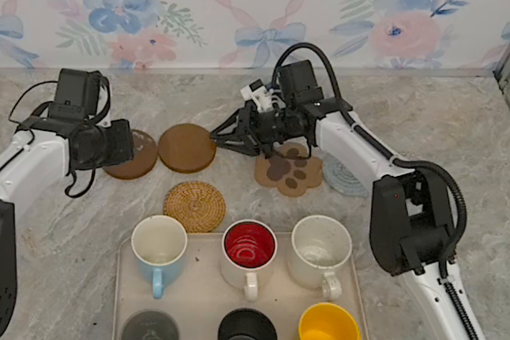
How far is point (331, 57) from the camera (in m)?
1.247
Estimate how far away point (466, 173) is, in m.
1.076
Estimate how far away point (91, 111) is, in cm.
80.7
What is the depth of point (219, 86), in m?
1.210
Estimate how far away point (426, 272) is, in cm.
73.1
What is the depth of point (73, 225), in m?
1.005
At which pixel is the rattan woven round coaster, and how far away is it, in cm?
(199, 207), 102.2 cm
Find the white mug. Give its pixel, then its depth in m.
(321, 244), 0.935 m
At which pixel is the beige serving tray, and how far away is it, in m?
(200, 294), 0.930 m
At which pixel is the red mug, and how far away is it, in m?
(249, 247), 0.946 m
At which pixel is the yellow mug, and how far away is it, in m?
(328, 334), 0.859 m
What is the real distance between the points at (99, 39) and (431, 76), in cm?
69.4
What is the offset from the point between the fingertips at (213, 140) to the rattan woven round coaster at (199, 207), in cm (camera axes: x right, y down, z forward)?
-2.8, 11.5, -8.7
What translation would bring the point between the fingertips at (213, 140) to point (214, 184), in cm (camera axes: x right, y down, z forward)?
-0.1, 7.9, -5.2
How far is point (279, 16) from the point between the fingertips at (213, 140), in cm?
28.2
